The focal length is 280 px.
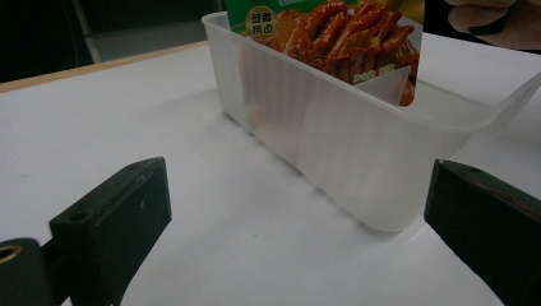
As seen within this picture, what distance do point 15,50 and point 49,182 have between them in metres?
1.455

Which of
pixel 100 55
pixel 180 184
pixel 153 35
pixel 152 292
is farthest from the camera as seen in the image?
pixel 153 35

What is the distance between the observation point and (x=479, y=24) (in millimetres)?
231

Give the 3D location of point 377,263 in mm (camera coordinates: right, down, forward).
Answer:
(65, 67, 168)

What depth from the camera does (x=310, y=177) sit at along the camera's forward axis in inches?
8.47

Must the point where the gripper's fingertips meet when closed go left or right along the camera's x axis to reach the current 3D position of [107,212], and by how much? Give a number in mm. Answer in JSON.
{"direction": "left", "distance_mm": 48}

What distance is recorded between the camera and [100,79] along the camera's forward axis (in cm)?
35.6

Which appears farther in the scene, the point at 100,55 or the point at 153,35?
the point at 153,35

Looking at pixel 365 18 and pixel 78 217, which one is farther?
pixel 365 18

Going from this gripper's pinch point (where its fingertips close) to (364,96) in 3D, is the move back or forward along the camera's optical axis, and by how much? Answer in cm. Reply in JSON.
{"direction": "forward", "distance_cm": 2.8}

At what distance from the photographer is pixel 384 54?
231 mm

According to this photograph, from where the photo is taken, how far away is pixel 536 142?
10.79 inches

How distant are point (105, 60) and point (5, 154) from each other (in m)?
1.521

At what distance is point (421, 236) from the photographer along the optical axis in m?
0.183

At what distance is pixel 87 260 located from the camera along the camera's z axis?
0.061 meters

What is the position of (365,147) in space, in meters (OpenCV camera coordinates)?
(0.053, -0.003, 0.156)

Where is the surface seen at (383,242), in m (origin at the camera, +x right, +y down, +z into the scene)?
(0.073, 0.058, 0.179)

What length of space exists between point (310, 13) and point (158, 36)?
1710 millimetres

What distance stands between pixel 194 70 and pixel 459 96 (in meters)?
0.314

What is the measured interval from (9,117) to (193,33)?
1.607 m

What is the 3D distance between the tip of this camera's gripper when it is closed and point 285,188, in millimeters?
103

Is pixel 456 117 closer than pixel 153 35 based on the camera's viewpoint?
Yes

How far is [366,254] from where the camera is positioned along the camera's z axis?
0.566 feet

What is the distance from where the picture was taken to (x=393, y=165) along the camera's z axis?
147mm

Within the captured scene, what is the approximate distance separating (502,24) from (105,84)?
416mm

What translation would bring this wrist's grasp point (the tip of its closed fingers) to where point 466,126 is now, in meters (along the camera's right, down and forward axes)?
(0.077, -0.019, 0.008)

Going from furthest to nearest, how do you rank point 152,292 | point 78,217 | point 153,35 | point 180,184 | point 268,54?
point 153,35, point 180,184, point 268,54, point 152,292, point 78,217
